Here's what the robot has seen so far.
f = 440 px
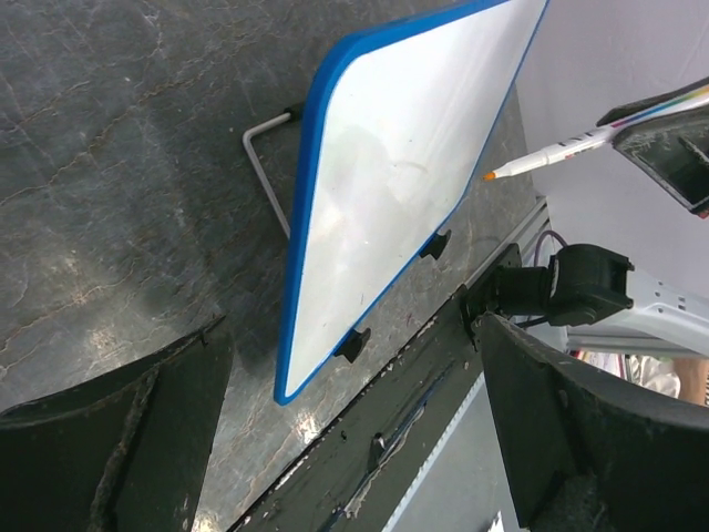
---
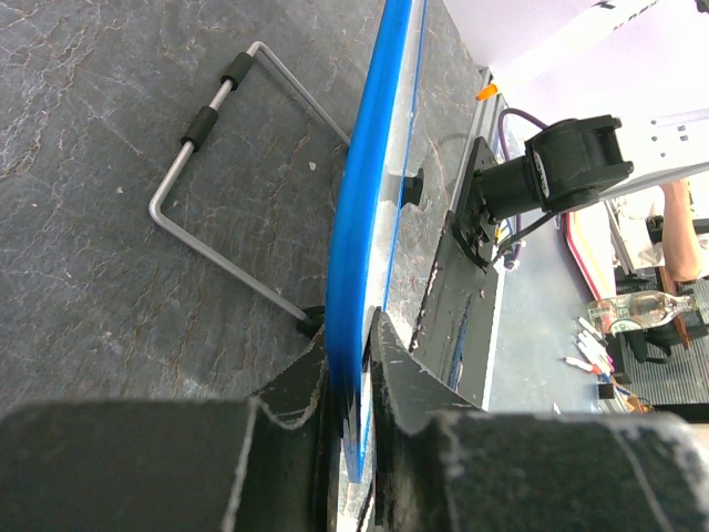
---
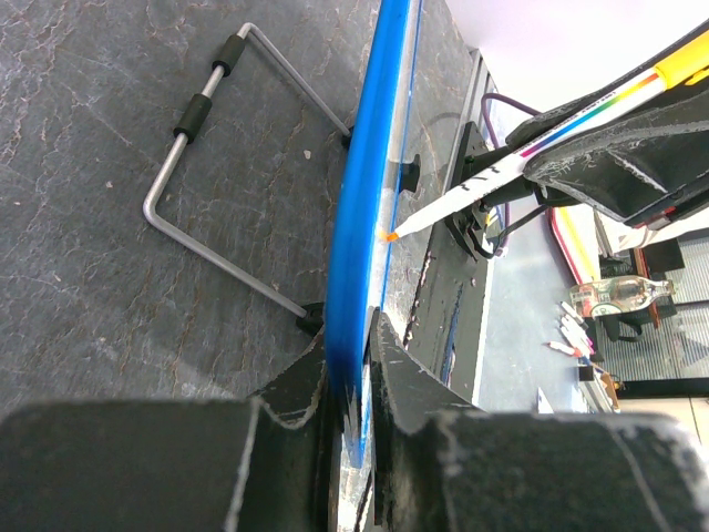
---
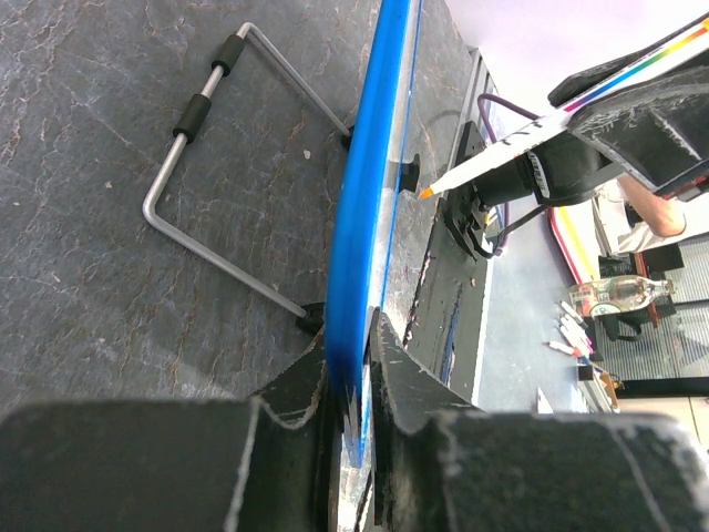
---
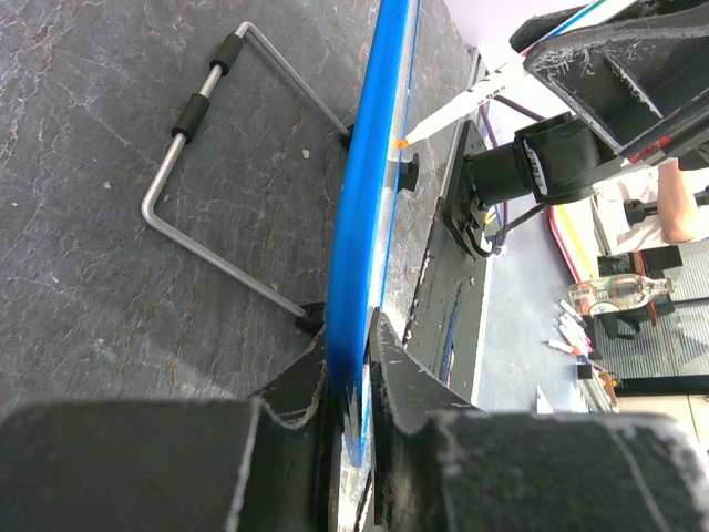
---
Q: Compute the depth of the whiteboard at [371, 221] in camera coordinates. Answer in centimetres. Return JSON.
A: {"estimate_cm": 6.5}
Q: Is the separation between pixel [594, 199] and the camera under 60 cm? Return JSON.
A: {"estimate": false}
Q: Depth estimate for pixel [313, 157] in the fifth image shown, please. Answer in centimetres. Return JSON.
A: {"estimate_cm": 29.5}
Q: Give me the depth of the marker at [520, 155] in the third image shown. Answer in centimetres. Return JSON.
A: {"estimate_cm": 18.5}
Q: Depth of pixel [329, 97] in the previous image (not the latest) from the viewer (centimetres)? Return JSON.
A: {"estimate_cm": 32.5}
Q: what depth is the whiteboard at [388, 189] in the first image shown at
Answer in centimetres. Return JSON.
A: {"estimate_cm": 22.3}
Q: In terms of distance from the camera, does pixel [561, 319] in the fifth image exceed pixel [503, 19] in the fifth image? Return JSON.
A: {"estimate": true}
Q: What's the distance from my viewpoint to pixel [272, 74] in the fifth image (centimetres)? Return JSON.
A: {"estimate_cm": 27.6}
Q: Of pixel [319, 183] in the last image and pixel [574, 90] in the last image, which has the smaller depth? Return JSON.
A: {"estimate": "pixel [574, 90] in the last image"}
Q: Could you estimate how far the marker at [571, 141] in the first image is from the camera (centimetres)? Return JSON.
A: {"estimate_cm": 23.8}
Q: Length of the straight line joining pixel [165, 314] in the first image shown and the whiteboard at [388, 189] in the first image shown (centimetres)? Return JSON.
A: {"estimate_cm": 13.6}
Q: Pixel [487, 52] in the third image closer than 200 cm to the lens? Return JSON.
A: {"estimate": true}
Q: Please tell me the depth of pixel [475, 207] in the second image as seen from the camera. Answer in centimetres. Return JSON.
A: {"estimate_cm": 48.6}
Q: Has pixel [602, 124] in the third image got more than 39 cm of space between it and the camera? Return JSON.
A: {"estimate": false}
